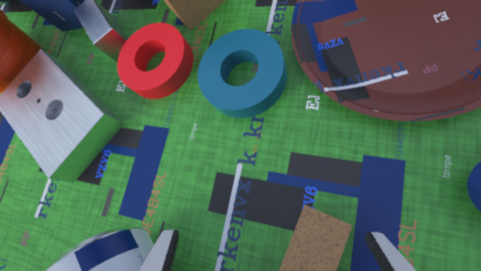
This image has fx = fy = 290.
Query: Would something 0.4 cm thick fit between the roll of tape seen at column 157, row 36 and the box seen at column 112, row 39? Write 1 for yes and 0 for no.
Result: 1
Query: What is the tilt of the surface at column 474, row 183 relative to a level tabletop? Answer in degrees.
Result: 79
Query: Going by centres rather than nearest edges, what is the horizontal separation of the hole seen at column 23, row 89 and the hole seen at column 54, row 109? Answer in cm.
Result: 5.2
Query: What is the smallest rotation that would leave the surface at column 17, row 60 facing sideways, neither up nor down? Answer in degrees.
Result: 7
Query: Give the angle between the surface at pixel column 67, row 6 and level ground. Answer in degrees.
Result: 90
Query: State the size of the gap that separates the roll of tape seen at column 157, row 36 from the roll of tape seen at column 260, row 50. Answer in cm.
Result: 1.8
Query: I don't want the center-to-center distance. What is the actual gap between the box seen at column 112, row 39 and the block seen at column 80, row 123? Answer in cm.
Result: 3.9
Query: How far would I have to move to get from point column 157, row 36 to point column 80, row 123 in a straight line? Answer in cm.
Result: 10.2
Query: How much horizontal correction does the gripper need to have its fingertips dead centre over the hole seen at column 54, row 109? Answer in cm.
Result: 23.1
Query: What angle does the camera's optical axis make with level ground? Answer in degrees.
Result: 66
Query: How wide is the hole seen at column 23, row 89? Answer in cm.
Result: 1.9
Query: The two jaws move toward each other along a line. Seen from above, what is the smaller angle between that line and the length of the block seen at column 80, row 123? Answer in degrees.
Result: 41
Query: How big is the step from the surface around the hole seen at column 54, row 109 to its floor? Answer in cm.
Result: 0.8
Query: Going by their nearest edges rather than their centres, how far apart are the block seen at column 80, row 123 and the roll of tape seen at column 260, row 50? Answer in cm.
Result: 8.6
